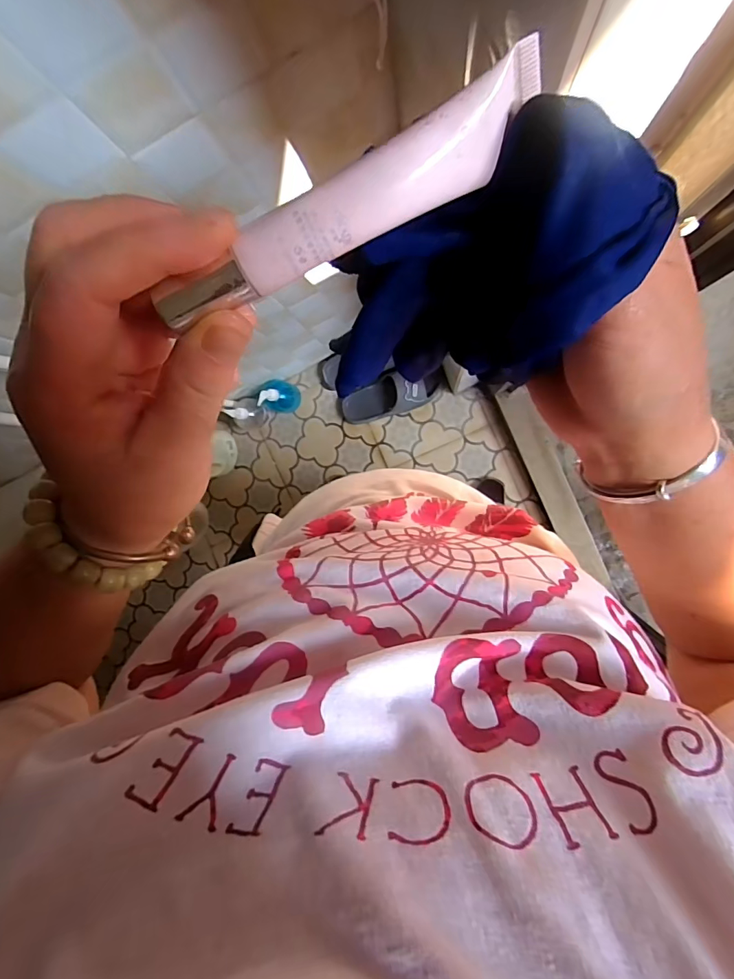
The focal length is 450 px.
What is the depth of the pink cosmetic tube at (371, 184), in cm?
12.8
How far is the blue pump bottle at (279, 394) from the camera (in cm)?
120.3
